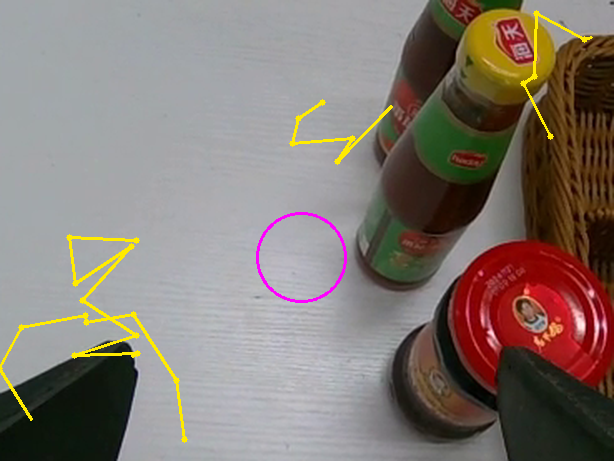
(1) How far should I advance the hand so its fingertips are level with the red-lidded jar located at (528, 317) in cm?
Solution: 6.8 cm
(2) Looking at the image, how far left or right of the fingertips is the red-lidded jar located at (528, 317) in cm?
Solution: right 7.9 cm
